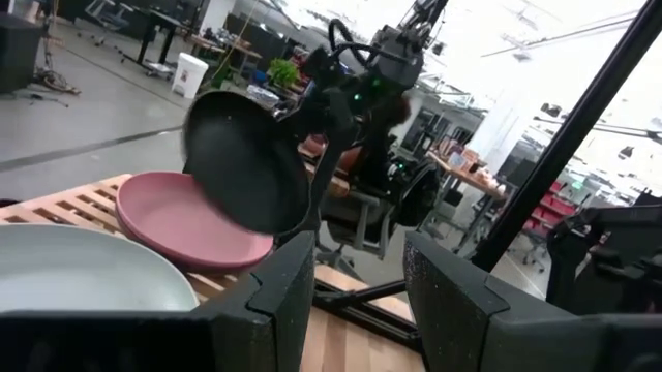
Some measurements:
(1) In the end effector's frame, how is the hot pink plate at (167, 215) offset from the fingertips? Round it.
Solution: 23 cm left / 13 cm down / 30 cm forward
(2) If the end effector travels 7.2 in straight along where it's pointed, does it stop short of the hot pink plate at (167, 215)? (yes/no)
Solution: yes
